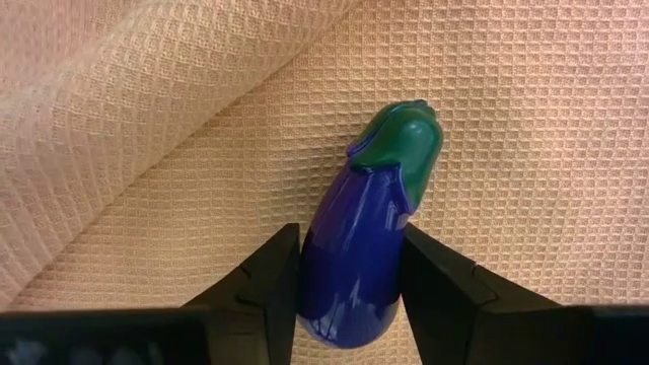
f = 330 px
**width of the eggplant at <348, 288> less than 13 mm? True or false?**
false

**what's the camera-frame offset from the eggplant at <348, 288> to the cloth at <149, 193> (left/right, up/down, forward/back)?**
left: 66 mm; up: 24 mm; forward: 26 mm

